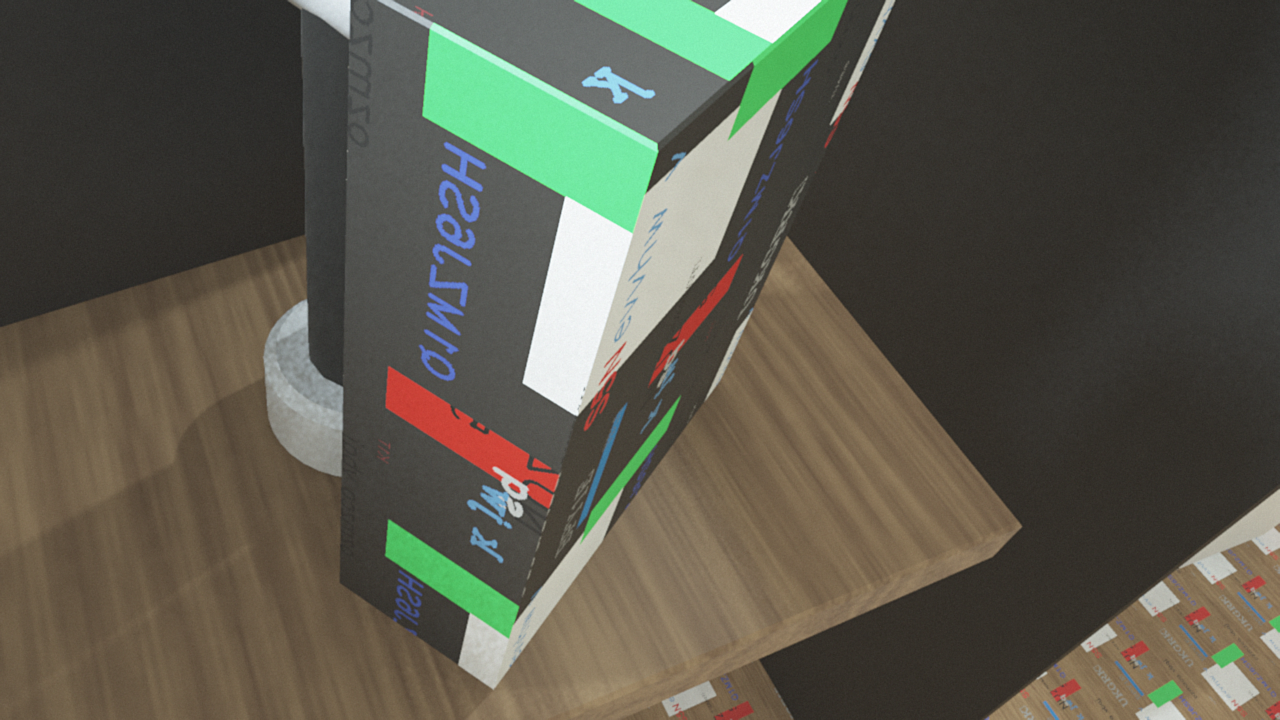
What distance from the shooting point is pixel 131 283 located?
0.370 metres

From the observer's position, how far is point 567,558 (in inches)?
11.51

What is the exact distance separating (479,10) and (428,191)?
0.035 meters

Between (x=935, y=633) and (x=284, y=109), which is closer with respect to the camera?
(x=284, y=109)

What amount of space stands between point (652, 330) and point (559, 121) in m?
0.075

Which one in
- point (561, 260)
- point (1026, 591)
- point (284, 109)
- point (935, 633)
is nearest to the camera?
point (561, 260)

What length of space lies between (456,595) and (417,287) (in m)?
0.111

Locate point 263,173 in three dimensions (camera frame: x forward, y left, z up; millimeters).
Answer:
(375, 149, 74)

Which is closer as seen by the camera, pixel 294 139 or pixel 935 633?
pixel 294 139

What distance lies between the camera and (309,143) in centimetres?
25.8

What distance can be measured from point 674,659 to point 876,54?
686mm

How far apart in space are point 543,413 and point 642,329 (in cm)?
2.9

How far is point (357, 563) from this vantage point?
0.295 metres

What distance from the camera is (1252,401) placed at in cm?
63.2

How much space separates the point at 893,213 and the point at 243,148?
0.648 metres

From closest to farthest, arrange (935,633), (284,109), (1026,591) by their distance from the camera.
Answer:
1. (284,109)
2. (1026,591)
3. (935,633)

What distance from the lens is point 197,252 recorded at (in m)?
0.381

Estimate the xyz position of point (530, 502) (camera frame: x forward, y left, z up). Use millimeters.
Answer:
(227, 26, -34)

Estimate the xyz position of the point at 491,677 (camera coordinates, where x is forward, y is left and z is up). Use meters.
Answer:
(0.295, 0.046, -0.099)

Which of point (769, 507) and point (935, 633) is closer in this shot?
point (769, 507)

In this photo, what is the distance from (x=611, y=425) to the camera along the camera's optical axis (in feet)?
0.788

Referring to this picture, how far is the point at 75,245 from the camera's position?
342 millimetres

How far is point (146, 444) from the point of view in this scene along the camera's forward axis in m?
0.328
